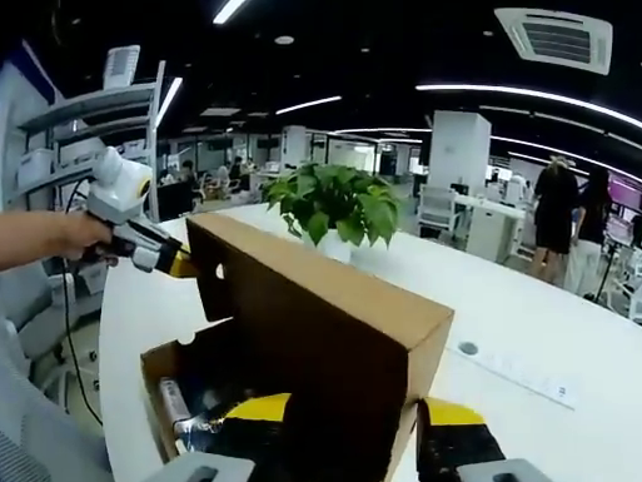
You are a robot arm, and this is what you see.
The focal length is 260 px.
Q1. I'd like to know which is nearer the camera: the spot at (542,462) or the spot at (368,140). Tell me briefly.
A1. The spot at (542,462) is closer to the camera.

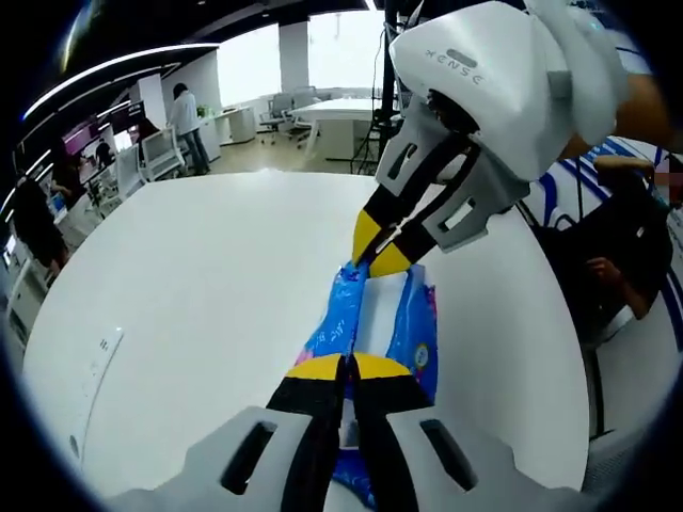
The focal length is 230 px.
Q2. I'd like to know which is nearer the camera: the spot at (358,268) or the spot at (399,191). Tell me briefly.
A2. The spot at (399,191) is closer to the camera.

